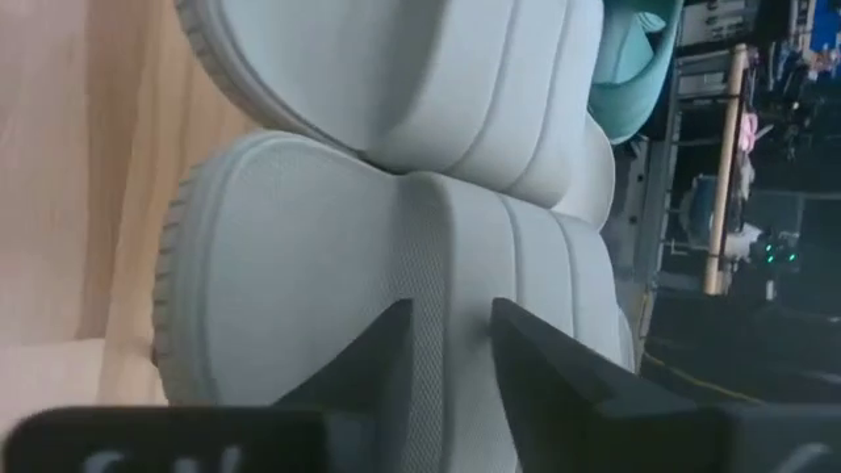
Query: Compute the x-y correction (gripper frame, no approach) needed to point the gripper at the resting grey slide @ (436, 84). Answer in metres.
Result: Left 0.005 m, up 0.055 m
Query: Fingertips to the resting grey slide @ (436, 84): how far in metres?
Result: About 0.063 m
